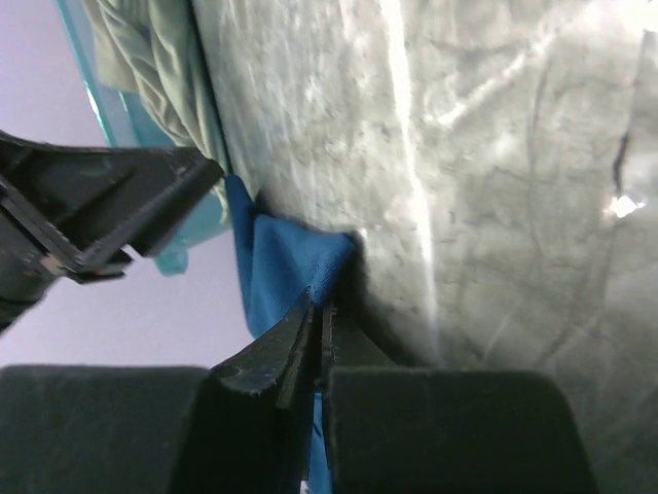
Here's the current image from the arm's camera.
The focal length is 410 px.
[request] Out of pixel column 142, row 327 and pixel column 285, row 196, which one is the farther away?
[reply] pixel column 142, row 327
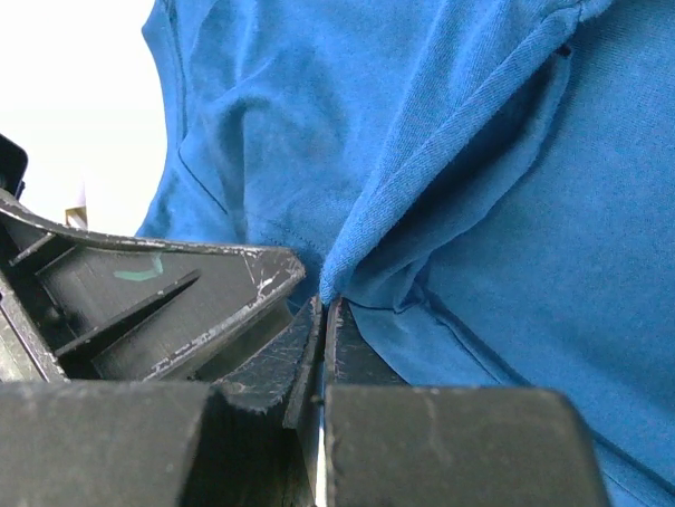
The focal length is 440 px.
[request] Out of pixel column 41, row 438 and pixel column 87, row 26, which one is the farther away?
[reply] pixel column 87, row 26
